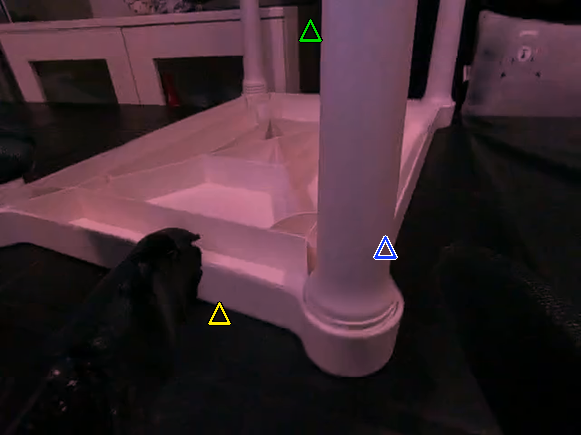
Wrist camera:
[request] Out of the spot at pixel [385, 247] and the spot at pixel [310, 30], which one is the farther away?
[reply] The spot at pixel [310, 30], by depth.
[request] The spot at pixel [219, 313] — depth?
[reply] That's 25.0 cm.
